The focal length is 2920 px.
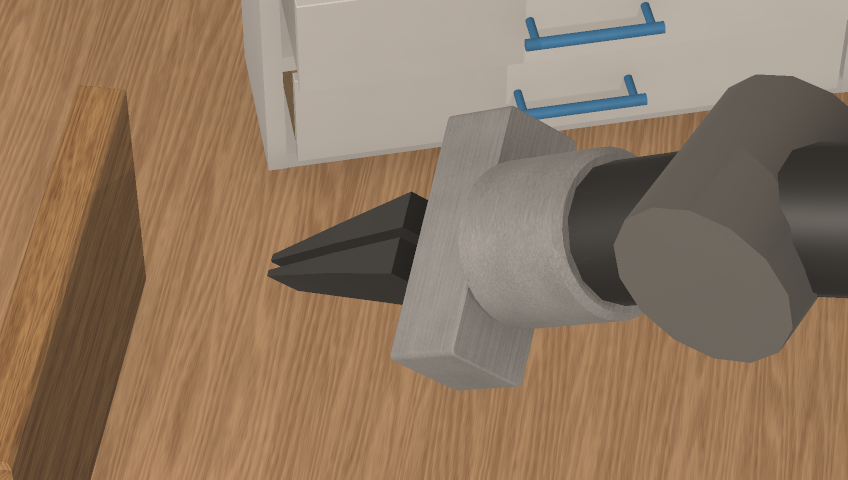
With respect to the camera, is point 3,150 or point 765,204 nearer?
point 765,204

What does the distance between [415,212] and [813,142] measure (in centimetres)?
20.5

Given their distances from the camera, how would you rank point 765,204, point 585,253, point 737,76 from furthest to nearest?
1. point 737,76
2. point 585,253
3. point 765,204

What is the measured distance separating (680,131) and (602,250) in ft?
5.386

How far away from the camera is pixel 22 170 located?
2.701 meters

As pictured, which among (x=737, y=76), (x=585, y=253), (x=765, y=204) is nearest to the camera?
(x=765, y=204)

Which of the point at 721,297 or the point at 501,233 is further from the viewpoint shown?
the point at 501,233

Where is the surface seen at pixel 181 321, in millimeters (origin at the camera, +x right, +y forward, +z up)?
(-214, 2579, -72)

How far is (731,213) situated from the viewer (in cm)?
103.8

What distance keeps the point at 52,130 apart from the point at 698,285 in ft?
5.693

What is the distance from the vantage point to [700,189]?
104.6cm

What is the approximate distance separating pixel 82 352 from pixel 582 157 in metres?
1.290

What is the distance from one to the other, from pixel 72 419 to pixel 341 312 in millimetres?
321

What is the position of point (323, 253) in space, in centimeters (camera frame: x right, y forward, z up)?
(-4.3, 126.2, -0.6)

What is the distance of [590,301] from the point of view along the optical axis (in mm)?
1125

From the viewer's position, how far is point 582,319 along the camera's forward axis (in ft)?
3.738

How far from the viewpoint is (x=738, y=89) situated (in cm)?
109.4

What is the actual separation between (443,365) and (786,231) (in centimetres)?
18.6

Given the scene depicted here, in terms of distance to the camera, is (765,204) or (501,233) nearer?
(765,204)

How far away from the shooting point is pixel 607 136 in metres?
2.731

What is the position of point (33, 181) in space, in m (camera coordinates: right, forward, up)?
(-0.360, 2.692, 0.054)

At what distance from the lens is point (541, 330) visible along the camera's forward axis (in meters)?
2.573

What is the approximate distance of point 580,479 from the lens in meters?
2.464
